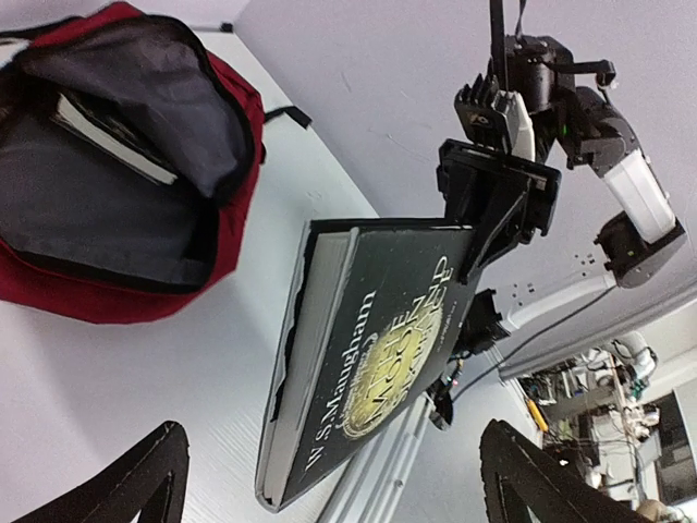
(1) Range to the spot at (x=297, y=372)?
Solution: 13.3 centimeters
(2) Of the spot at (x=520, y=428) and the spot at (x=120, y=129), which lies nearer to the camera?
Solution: The spot at (x=120, y=129)
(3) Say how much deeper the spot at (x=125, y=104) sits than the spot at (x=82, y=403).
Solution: 4.0 centimeters
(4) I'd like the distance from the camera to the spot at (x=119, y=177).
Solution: 33.9 centimeters
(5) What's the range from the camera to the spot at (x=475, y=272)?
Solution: 25.2 centimeters
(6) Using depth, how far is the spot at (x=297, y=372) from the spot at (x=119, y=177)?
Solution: 32.4 centimeters
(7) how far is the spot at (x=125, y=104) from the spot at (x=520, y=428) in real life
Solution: 100.9 centimeters
